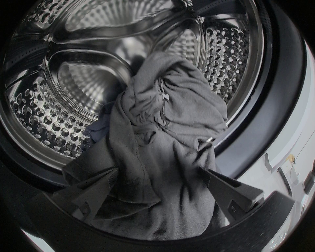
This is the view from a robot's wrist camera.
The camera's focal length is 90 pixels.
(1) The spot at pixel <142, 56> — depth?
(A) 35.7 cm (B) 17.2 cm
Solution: B
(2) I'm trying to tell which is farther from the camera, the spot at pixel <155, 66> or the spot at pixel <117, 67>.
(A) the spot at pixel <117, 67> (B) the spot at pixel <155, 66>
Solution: A
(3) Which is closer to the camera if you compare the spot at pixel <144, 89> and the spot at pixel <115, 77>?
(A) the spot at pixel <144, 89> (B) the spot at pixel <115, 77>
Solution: A
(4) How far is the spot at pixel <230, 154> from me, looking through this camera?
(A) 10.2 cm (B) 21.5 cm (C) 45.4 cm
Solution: A
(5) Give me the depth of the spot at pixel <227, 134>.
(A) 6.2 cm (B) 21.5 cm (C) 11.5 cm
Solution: C
